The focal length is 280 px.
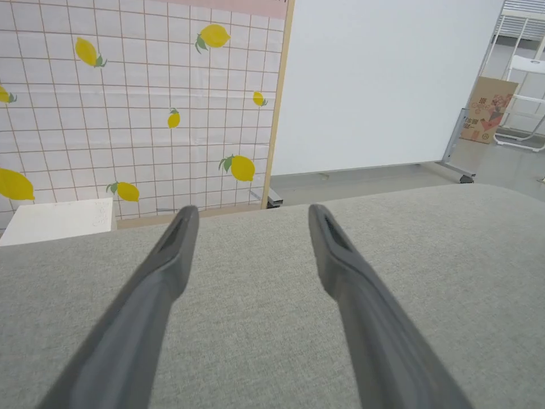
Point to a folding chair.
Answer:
[538,102]

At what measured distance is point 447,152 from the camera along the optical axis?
1591 mm

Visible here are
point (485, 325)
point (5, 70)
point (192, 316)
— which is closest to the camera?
point (192, 316)

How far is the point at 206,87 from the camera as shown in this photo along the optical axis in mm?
694

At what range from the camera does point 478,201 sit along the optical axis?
0.485m

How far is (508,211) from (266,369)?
47.3 cm

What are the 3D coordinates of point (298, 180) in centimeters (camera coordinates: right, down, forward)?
(11.9, -11.0, 130.6)

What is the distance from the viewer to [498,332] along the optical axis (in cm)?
23.1

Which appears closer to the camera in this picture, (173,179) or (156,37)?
(156,37)

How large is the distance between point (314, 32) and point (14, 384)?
1084 mm

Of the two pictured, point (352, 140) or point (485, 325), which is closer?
point (485, 325)

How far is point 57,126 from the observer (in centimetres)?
58.1

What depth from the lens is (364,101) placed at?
117.5 cm

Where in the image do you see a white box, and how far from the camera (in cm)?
[58,222], 60.0 cm

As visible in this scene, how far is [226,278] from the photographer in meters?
0.239

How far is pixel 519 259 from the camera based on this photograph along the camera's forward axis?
1.079 feet

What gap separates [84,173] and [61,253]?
1.684 ft

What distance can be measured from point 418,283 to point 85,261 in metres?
0.304

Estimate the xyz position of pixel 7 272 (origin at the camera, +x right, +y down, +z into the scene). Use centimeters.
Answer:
(-22.8, 6.0, 21.3)
